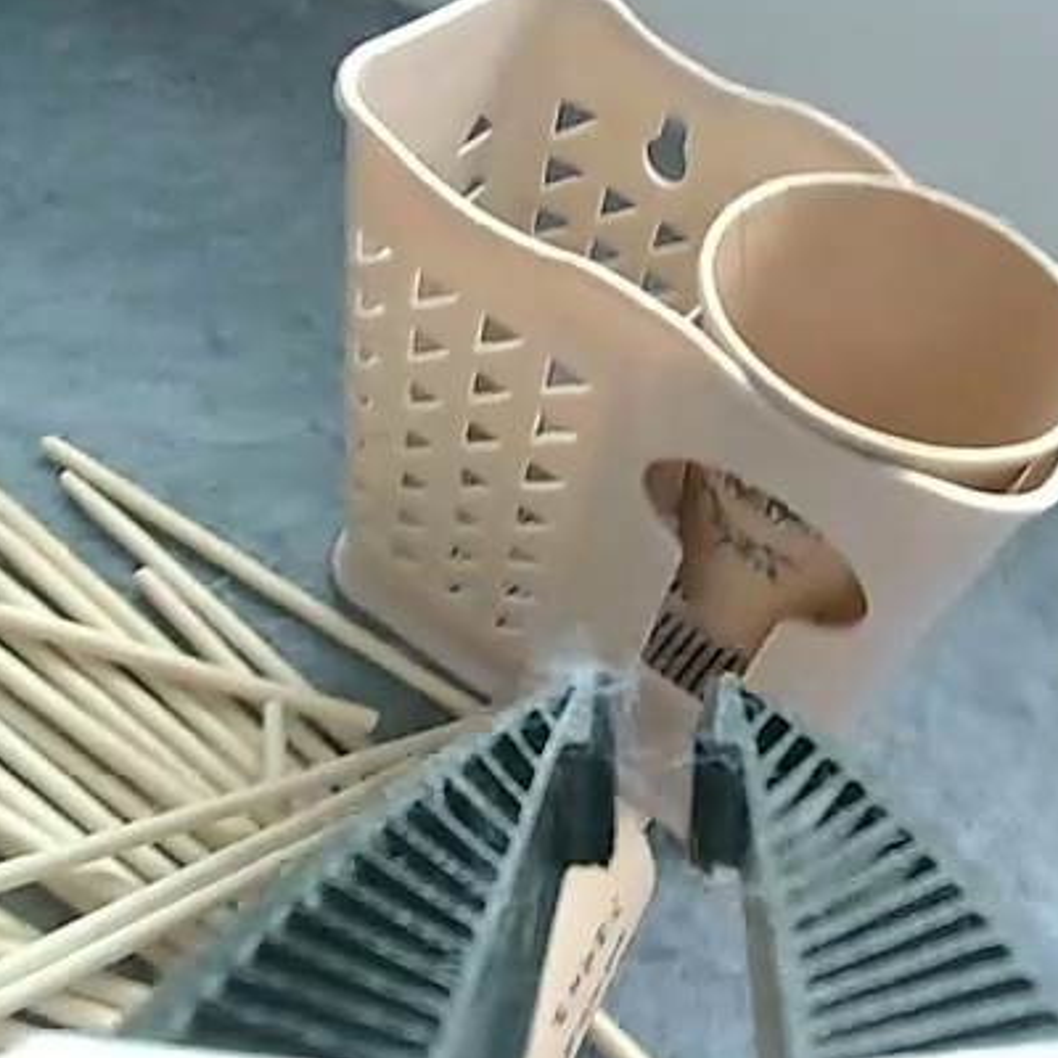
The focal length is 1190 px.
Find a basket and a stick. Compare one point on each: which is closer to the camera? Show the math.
Basket: at (546, 160), depth: about 28.5 cm
Stick: at (286, 596), depth: about 32.0 cm
Compare the depths: 28.5 < 32.0
Answer: basket
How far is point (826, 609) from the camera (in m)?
0.232
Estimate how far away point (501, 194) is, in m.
0.289
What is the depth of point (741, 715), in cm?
12.2
